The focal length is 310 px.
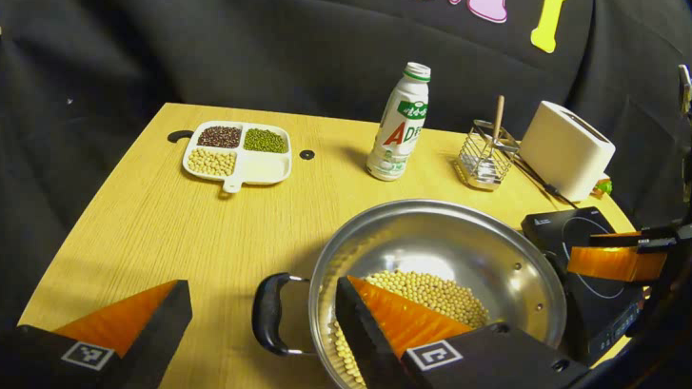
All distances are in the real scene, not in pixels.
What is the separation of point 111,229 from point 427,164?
53.2 cm

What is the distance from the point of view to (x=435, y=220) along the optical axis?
0.333 m

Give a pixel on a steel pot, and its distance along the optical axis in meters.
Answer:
(417, 241), 0.343 meters

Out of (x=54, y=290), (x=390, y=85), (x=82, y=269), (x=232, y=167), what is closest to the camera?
(x=54, y=290)

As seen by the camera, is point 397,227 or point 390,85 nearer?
point 397,227

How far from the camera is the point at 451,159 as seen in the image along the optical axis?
615mm

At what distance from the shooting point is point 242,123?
0.491 meters

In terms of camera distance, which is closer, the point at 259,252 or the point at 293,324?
the point at 293,324

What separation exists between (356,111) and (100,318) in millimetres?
721

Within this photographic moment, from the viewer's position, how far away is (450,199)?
49.4 cm

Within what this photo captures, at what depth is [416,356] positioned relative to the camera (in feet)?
0.295

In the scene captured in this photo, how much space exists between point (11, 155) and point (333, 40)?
775 millimetres

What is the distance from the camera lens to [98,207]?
0.283 meters

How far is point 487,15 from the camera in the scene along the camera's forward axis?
63.7cm

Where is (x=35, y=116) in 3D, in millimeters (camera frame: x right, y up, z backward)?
(-631, 157, -362)

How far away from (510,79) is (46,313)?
1.130 m

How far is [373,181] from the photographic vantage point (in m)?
0.491

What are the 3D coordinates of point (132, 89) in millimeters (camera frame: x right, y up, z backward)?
(-441, 242, -486)
